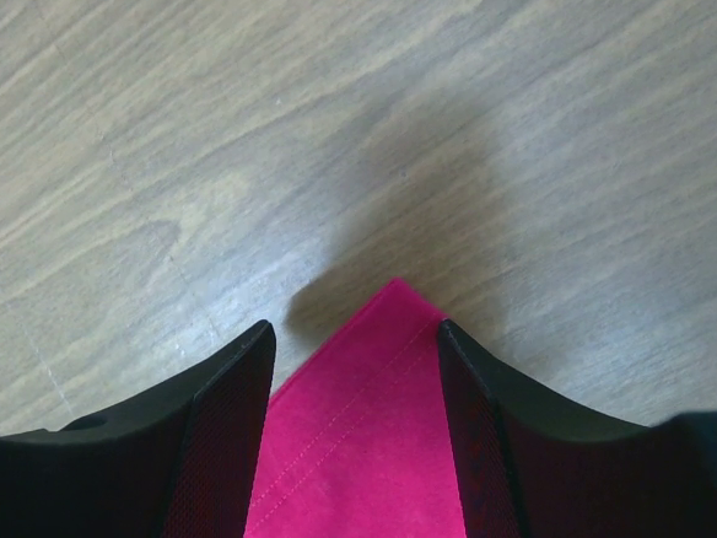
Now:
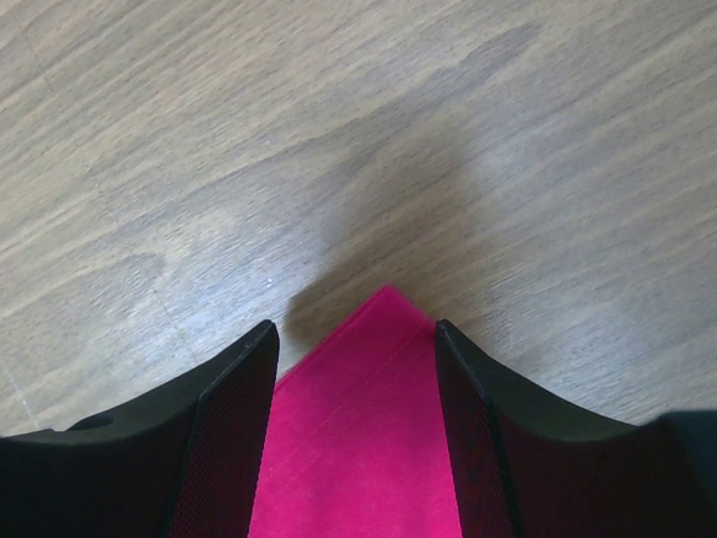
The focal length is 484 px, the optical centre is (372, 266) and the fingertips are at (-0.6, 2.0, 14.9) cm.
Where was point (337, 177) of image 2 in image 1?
[349, 134]
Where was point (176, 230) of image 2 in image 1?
[190, 195]
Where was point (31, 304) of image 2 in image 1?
[52, 275]
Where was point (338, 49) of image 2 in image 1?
[348, 1]
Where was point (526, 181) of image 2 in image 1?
[546, 130]
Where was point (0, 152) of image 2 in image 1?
[17, 124]
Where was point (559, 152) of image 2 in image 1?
[581, 98]
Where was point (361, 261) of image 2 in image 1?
[377, 220]
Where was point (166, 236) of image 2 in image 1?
[180, 202]
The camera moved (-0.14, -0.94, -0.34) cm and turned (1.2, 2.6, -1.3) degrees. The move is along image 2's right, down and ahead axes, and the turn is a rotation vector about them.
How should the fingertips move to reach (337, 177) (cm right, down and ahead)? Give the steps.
In image 1: (349, 134)
Lens distortion: small
Without the rotation = (349, 134) rotated by (-1.2, -2.6, 1.3) degrees = (330, 144)
Parallax in y = 144 - 177 = -33 px
Pixels from centre = 144 - 266 = -122 px
Depth = (focal length * move down - pixels from centre * move ahead) / parallax = (484 * (-0.94) - (-122) * (-0.34)) / (-33) = (-454.96 - 41.48) / (-33) = -496.44 / (-33) = 15.0 cm
Right of the camera = (x - centre x) * depth / focal length = (337 - 372) * 15.0 / 484 = -1.1 cm
Down from the camera = (y - centre y) * depth / focal length = (177 - 266) * 15.0 / 484 = -2.8 cm
Offset = (right, down, depth) - fingertips = (-1.1, -2.8, 15.0) - (-0.6, 2.0, 14.9) = (-0.5, -4.8, 0.1) cm
Would closing now pinch that exact spot? no
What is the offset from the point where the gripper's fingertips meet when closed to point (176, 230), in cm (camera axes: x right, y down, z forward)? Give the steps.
In image 1: (190, 195)
Lens distortion: small
Without the rotation = (190, 195) rotated by (-1.2, -2.6, 1.3) degrees = (167, 200)
Parallax in y = 200 - 230 = -30 px
Pixels from centre = 200 - 266 = -66 px
Depth = (focal length * move down - pixels from centre * move ahead) / parallax = (484 * (-0.94) - (-66) * (-0.34)) / (-30) = (-454.96 - 22.44) / (-30) = -477.4 / (-30) = 15.9 cm
Right of the camera = (x - centre x) * depth / focal length = (176 - 372) * 15.9 / 484 = -6.4 cm
Down from the camera = (y - centre y) * depth / focal length = (230 - 266) * 15.9 / 484 = -1.2 cm
Offset = (right, down, depth) - fingertips = (-6.4, -1.2, 15.9) - (-0.6, 2.0, 14.9) = (-5.8, -3.2, 1.0) cm
Would closing now pinch that exact spot? no
